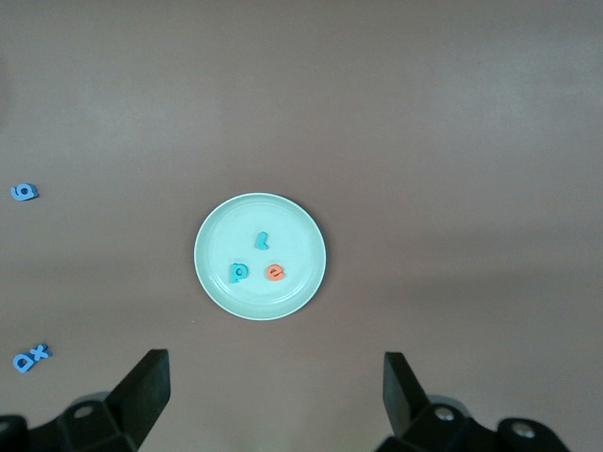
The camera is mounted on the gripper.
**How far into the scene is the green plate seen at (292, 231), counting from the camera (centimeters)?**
56.1 cm

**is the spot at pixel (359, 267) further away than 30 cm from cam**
Yes

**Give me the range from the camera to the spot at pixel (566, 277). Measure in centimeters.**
57.3 cm

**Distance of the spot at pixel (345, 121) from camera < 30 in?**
Yes

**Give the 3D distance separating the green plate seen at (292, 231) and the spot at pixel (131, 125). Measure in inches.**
11.3 in

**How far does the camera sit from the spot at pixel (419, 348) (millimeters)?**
598 mm

